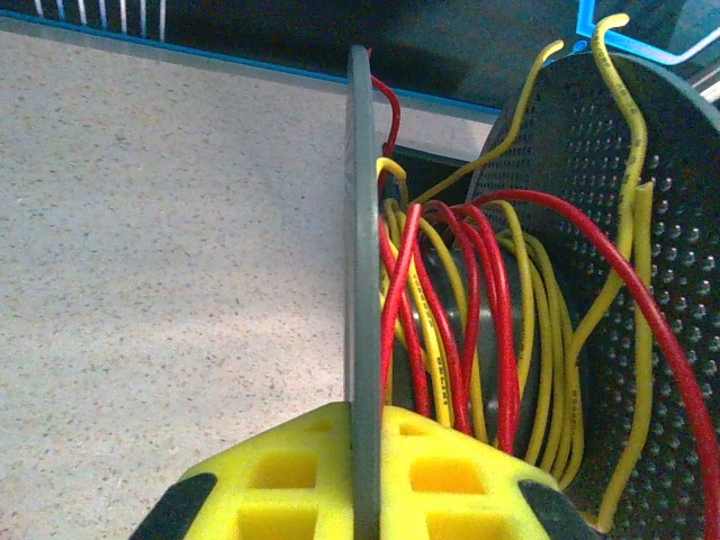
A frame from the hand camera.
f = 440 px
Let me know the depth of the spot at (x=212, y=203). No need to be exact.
43 centimetres.
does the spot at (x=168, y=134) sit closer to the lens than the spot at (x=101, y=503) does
No.
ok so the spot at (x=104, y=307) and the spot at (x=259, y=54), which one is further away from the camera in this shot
The spot at (x=259, y=54).
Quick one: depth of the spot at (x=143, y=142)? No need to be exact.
42 centimetres.
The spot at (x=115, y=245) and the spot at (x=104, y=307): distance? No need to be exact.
6 centimetres.
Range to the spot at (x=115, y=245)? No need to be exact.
38 centimetres.
